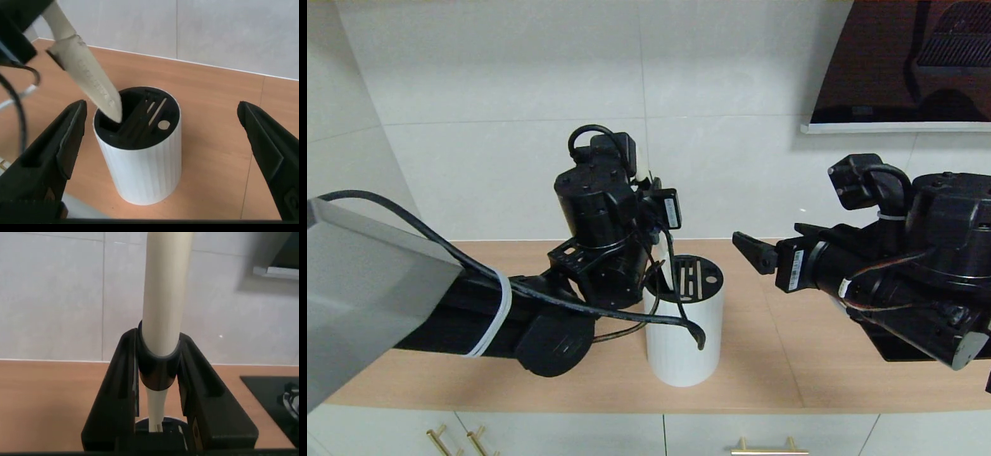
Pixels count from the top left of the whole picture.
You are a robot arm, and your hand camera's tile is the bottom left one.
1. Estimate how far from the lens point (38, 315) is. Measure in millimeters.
642 millimeters or so.
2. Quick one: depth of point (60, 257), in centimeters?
I'd estimate 56 centimeters.
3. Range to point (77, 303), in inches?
The depth is 25 inches.
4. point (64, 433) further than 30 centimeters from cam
yes
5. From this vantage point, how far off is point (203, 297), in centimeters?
That's 69 centimeters.
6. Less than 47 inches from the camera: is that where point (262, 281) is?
yes
